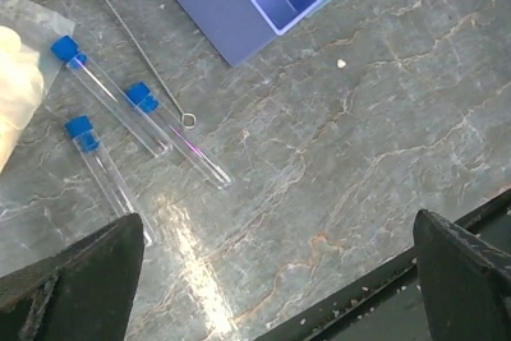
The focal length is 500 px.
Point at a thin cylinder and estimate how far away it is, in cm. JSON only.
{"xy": [141, 95], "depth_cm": 29.2}
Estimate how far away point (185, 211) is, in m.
0.31
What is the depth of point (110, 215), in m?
0.28
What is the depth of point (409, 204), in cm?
38.9
